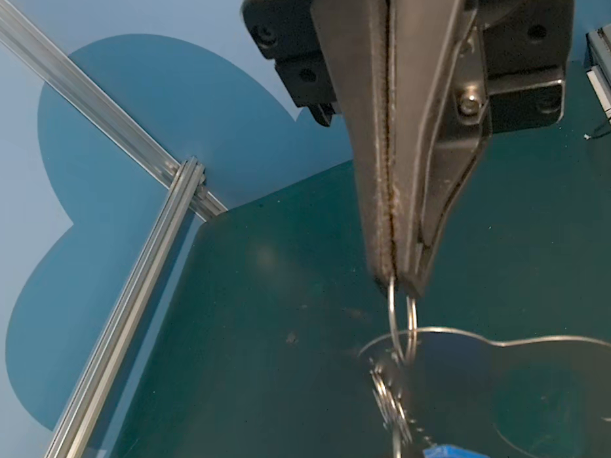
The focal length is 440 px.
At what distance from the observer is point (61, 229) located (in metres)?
0.671

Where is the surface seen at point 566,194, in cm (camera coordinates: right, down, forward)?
(28.6, -3.3, 43.4)

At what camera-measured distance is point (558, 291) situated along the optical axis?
384 mm

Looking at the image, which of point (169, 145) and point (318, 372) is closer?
point (318, 372)

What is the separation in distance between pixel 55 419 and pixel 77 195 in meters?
0.272

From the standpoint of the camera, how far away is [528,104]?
5.26 inches

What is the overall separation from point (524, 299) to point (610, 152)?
0.190 meters

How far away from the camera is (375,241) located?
3.84 inches

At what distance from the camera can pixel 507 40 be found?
0.412ft

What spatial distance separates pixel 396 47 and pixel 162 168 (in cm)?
74.4

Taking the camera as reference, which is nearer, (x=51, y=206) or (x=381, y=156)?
(x=381, y=156)

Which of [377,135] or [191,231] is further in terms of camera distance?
[191,231]

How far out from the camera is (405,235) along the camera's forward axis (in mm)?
95

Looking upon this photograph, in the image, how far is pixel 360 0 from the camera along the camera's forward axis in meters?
0.113

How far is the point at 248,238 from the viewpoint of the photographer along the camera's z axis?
75.9cm

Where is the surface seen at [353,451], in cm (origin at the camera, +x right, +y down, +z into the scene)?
(5.0, 20.0, 43.0)

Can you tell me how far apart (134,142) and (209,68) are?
0.597 feet
